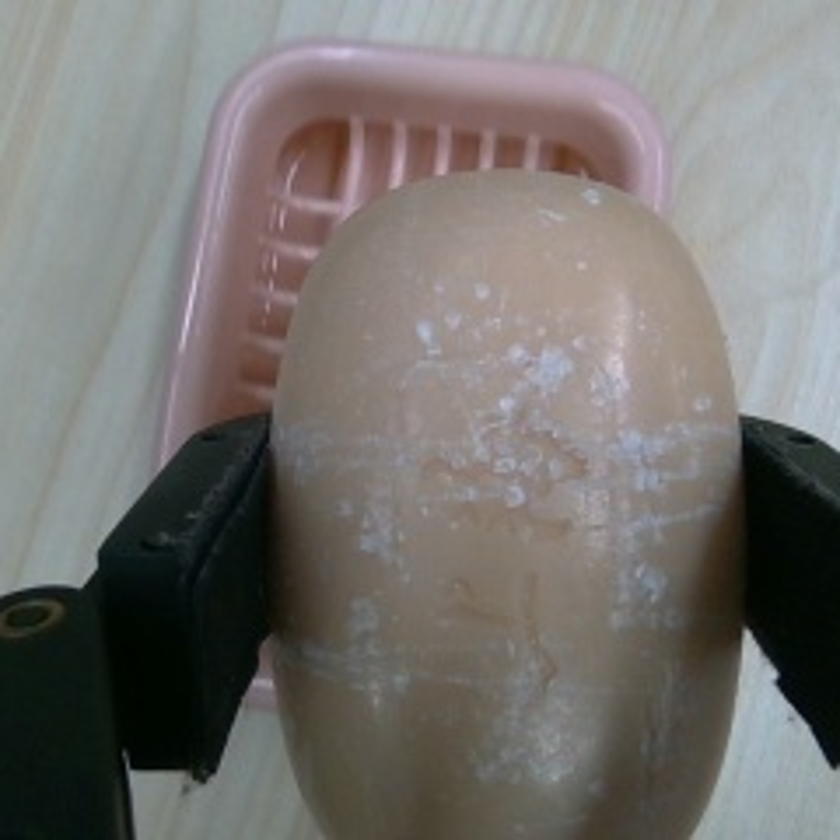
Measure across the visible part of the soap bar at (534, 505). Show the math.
Physical size ≈ 5.1 cm
Edges: (274, 505), (740, 505)
Size in the image = 740 − 274 = 466 px
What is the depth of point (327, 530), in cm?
7.8
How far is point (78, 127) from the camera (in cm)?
17.6
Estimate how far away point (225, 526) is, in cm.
7.5
